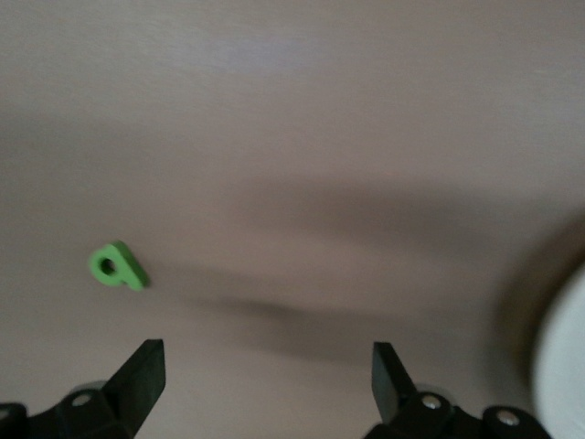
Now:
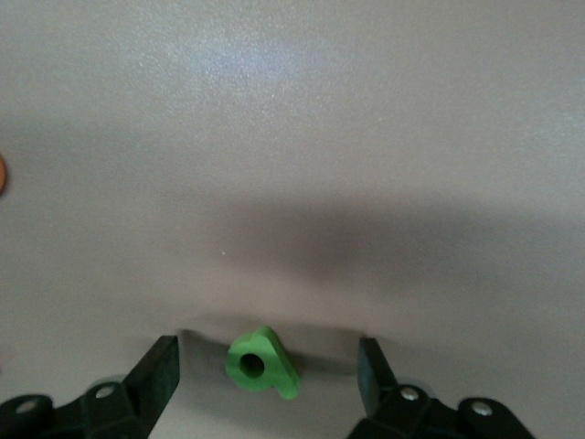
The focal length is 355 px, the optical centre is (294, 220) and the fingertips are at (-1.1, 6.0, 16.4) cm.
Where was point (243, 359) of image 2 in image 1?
[102, 262]
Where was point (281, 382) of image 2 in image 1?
[131, 279]
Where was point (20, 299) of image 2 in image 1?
out of view
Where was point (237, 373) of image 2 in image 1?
[96, 271]
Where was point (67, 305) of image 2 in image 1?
out of view
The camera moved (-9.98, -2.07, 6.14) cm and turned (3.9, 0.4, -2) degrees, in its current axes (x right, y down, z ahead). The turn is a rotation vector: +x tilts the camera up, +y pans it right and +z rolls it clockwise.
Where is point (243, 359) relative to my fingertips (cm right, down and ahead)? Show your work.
Match in image 1: (102, 262)
Lens distortion: small
Without the rotation = (102, 262) rotated by (-3.9, -0.4, 2) degrees = (95, 280)
Parallax in x = 95 - 243 = -148 px
Pixels from centre = 95 - 294 = -199 px
Depth = (focal length * move right - pixels from centre * move ahead) / parallax = (355 * (-9.98) - (-199) * 6.14) / (-148) = (-3542.9 - (-1221.86)) / (-148) = -2321.04 / (-148) = 15.7 cm
Right of the camera = (x - centre x) * depth / focal length = (243 - 294) * 15.7 / 355 = -2.3 cm
Down from the camera = (y - centre y) * depth / focal length = (359 - 220) * 15.7 / 355 = 6.1 cm
Offset = (right, down, depth) - fingertips = (-2.3, 6.1, 15.7) - (-1.1, 6.0, 16.4) = (-1.2, 0.1, -0.7) cm
If I closed now, would that point be between the fingertips? yes
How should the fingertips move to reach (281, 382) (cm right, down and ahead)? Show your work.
Match in image 1: (131, 279)
Lens distortion: small
Without the rotation = (131, 279) rotated by (-3.9, -0.4, 2) degrees = (123, 298)
Parallax in x = 123 - 281 = -158 px
Pixels from centre = 123 - 294 = -171 px
Depth = (focal length * move right - pixels from centre * move ahead) / parallax = (355 * (-9.98) - (-171) * 6.14) / (-158) = (-3542.9 - (-1049.94)) / (-158) = -2492.96 / (-158) = 15.8 cm
Right of the camera = (x - centre x) * depth / focal length = (281 - 294) * 15.8 / 355 = -0.6 cm
Down from the camera = (y - centre y) * depth / focal length = (382 - 220) * 15.8 / 355 = 7.2 cm
Offset = (right, down, depth) - fingertips = (-0.6, 7.2, 15.8) - (-1.1, 6.0, 16.4) = (0.5, 1.2, -0.6) cm
If I closed now, would that point be between the fingertips? maybe
